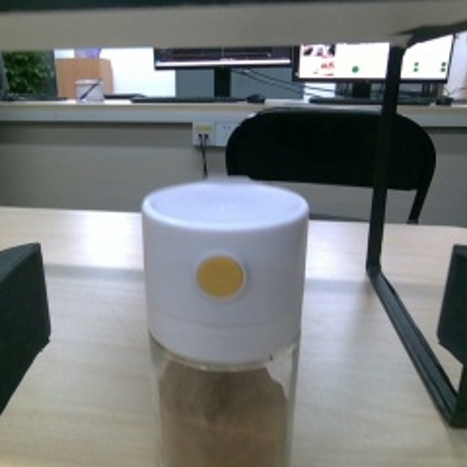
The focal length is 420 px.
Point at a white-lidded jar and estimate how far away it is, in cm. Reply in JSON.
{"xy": [226, 224], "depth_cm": 12.7}
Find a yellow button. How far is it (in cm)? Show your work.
Location: (220, 277)
Edges: (197, 276), (244, 276)
Apparent size = 244 - 197 = 47 px
Real size ≈ 1.4 cm
Depth = focal length × real size / apparent size = 420 × 1.4 / 47 = 12.5 cm
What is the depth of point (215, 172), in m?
1.59
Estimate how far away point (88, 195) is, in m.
1.71
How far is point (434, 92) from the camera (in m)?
1.64
